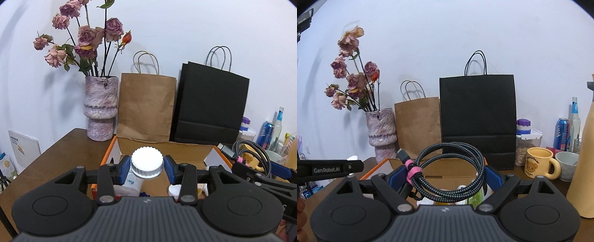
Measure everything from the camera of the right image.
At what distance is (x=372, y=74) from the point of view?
1.331 feet

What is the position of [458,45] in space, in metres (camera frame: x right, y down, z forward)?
(0.054, -0.377, 0.500)

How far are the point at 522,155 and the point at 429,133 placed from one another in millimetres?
369

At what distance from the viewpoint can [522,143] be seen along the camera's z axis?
1.453 ft

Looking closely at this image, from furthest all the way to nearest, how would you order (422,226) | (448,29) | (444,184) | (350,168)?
1. (448,29)
2. (444,184)
3. (350,168)
4. (422,226)

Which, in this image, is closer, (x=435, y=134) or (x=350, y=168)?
(x=350, y=168)

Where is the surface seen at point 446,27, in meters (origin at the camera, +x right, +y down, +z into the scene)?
(0.003, -0.477, 0.484)

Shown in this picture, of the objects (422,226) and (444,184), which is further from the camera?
(444,184)

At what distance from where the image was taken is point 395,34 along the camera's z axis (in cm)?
52.9

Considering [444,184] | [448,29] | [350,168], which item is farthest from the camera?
[448,29]

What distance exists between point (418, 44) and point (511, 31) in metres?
0.431

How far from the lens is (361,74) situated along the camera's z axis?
0.406m

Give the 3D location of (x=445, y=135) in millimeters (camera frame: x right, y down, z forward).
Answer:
(-4, 3, 482)

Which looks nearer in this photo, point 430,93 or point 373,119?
point 373,119

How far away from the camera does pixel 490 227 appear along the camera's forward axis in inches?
1.66

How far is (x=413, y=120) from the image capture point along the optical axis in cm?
55.2

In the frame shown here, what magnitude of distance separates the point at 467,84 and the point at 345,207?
455mm

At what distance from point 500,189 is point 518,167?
0.469 m

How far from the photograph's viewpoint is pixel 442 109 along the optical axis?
469 mm

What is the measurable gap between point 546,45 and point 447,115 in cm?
58.4

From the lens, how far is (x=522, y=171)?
1.425ft

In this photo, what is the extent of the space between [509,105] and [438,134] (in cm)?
28.5

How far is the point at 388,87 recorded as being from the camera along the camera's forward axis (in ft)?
1.986
